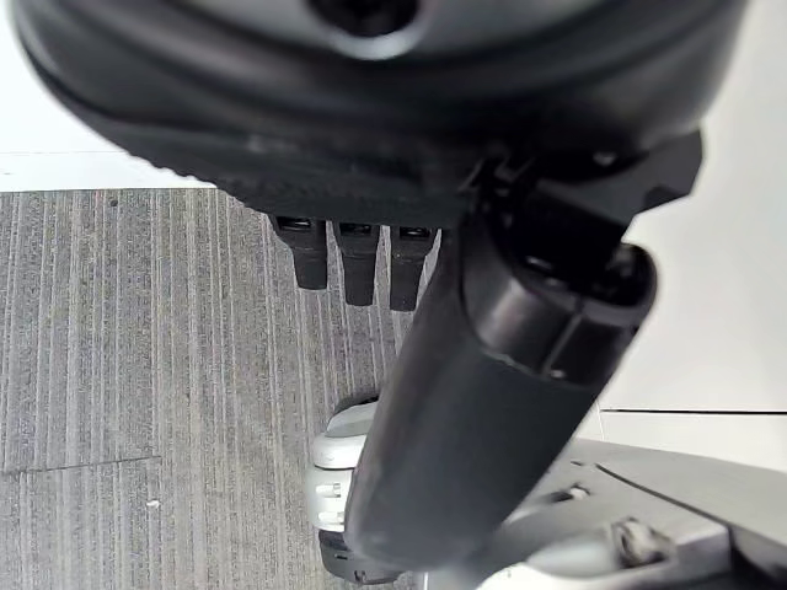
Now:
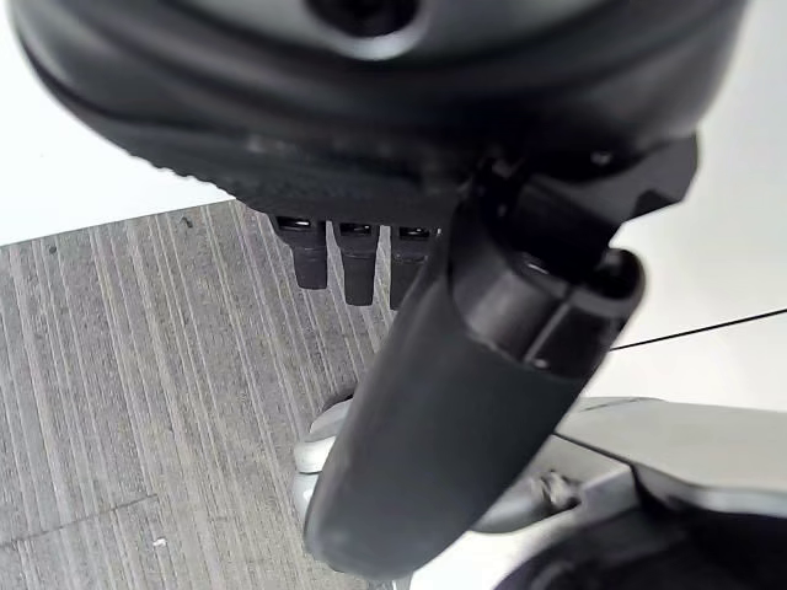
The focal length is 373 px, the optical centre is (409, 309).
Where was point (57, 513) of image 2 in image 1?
[63, 453]
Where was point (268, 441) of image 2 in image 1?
[277, 428]
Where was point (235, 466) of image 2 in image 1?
[241, 445]
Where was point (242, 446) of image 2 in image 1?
[252, 427]
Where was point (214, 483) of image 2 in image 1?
[217, 457]
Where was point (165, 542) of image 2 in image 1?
[158, 504]
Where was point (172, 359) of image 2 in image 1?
[204, 329]
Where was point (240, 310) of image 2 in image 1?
[277, 295]
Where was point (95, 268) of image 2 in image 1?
[150, 227]
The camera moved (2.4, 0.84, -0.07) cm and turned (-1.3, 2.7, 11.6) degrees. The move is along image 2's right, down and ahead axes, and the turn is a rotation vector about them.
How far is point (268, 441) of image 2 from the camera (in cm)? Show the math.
In image 1: (277, 428)
Lens distortion: small
Corrected for the turn = (277, 428) rotated by (1.3, -2.7, -11.6) degrees = (284, 447)
Disparity in x = 284 - 268 = 16 px
Pixels from centre = 284 - 409 = -125 px
Depth = (focal length * move right - pixels from centre * move ahead) / disparity = (373 * 2.4 - (-125) * (-0.07)) / 16 = (895.2 - 8.75) / 16 = 886.45 / 16 = 55.4 cm
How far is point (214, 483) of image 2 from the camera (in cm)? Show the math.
In image 1: (217, 457)
Lens distortion: small
Corrected for the turn = (217, 457) rotated by (1.3, -2.7, -11.6) degrees = (230, 488)
Disparity in x = 230 - 214 = 16 px
Pixels from centre = 230 - 409 = -179 px
Depth = (focal length * move right - pixels from centre * move ahead) / disparity = (373 * 2.4 - (-179) * (-0.07)) / 16 = (895.2 - 12.53) / 16 = 882.67 / 16 = 55.2 cm
